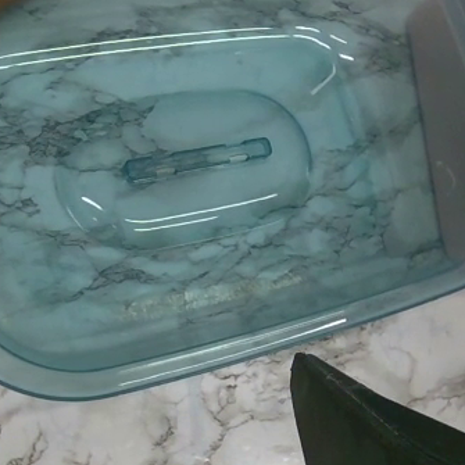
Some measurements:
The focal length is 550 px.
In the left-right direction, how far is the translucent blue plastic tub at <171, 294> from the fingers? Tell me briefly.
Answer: Should be 1.3cm to the right.
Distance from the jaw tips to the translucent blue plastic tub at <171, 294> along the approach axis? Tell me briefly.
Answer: Close to 14.5cm.
